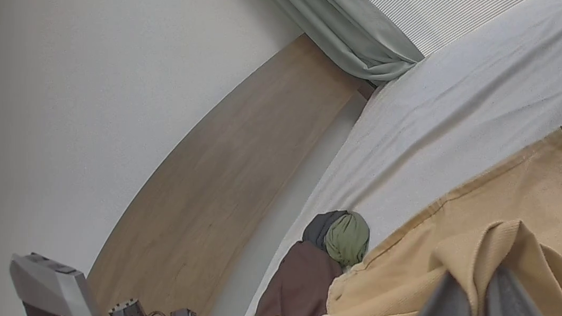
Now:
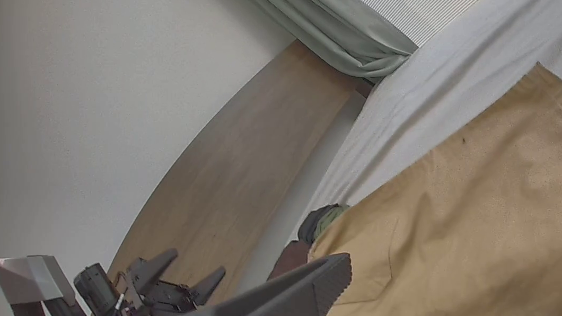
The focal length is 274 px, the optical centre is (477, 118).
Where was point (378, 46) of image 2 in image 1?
[385, 51]
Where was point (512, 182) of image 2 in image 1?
[529, 222]
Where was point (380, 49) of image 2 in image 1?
[387, 53]
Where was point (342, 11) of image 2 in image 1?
[353, 13]
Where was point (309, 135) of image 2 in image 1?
[310, 132]
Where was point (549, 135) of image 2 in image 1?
[561, 186]
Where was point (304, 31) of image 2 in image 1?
[313, 27]
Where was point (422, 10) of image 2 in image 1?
[431, 21]
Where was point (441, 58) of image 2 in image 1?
[452, 77]
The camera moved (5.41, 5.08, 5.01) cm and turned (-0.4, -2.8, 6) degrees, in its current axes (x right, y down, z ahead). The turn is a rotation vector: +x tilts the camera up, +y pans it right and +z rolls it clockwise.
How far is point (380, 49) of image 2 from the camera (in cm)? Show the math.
In image 1: (387, 53)
Lens distortion: small
Corrected for the turn = (387, 53) rotated by (0.4, 2.8, -6) degrees = (395, 61)
Shift in x = 395 − 380 = 15 px
Pixels from centre = 395 − 477 = -82 px
Depth = (focal length × move right − pixels from centre × move ahead) / shift = (274 × 5.41 − (-82) × 5.01) / 15 = (1482.34 − (-410.82)) / 15 = 1893.16 / 15 = 126.2 cm
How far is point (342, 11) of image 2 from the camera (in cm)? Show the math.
In image 1: (353, 13)
Lens distortion: too large to triangulate
Estimated depth ≈ 109.5 cm
